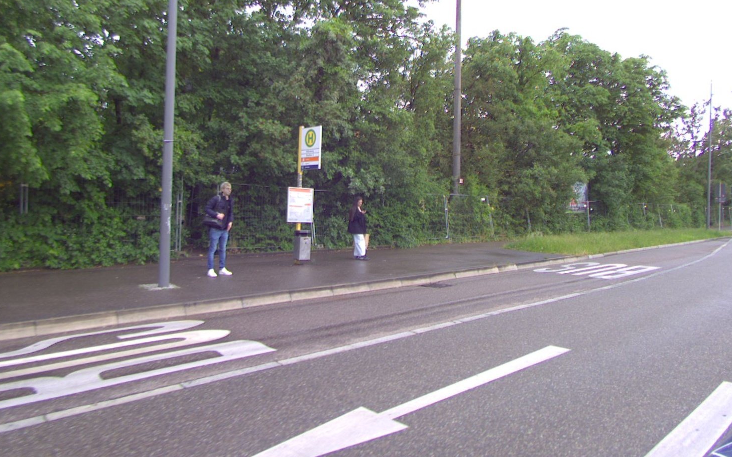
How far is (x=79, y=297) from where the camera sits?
7.23m

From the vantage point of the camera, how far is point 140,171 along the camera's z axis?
11.1 meters

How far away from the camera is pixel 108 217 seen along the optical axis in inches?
451

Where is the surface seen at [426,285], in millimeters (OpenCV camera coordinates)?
(1335, 1214, 11300)

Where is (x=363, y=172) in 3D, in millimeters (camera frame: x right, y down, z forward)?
(-106, -1812, 16566)

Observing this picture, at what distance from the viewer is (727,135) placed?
1918 inches

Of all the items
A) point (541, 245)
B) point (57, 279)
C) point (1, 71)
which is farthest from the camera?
point (541, 245)

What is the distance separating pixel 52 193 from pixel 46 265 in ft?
5.50

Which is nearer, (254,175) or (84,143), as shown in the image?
(84,143)

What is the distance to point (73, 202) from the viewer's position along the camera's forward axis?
10645 mm

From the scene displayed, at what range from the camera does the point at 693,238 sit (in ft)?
89.7

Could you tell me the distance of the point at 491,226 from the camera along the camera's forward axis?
23.2 m

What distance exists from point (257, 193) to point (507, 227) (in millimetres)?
13920

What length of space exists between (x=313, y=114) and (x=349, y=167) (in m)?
2.38

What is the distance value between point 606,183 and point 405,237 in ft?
63.8

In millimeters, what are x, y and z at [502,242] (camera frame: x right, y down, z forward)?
(5710, 549, 21304)

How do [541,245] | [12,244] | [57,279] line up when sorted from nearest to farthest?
[57,279] < [12,244] < [541,245]

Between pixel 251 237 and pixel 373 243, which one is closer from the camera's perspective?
pixel 251 237

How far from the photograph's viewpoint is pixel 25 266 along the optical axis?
10.0 m

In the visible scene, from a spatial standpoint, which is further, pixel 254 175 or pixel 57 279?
pixel 254 175

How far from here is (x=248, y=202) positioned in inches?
591

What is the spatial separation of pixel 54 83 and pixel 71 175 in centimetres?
204

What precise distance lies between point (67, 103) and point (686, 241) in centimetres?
2750
